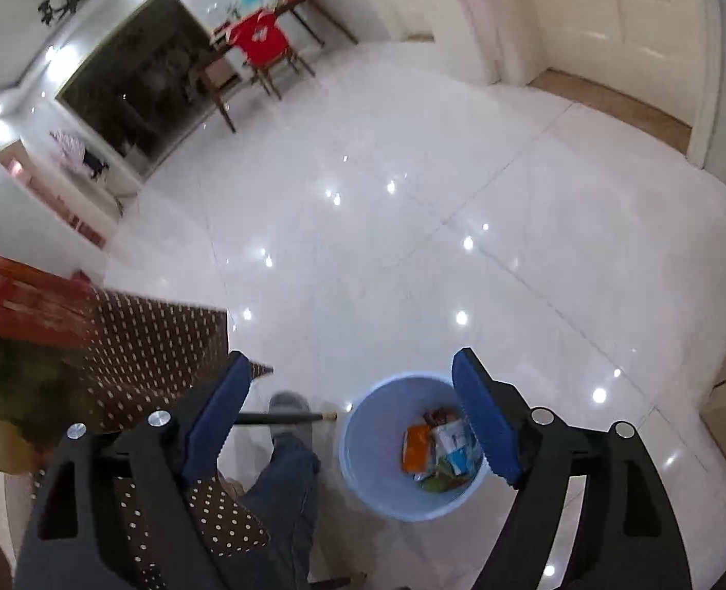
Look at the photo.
Question: the light blue bin at <355, 462> further than 200 millimetres from cam
Reply YES or NO.
Answer: YES

Question: So how far away from us is the grey slipper at <288, 403> in this picture? Report lengths in mm. Roughly is fine.
Answer: The depth of the grey slipper at <288, 403> is 883 millimetres.

Question: Which sits closer to the camera, point <442, 137> or point <309, 89>, in this frame?
Answer: Weighing point <442, 137> against point <309, 89> for camera distance, the nearer is point <442, 137>.

Question: How far is point <260, 352> from me, looking through this camera? Report lengths in mm. Roughly is fine.
Answer: The range from the camera to point <260, 352> is 1058 millimetres.

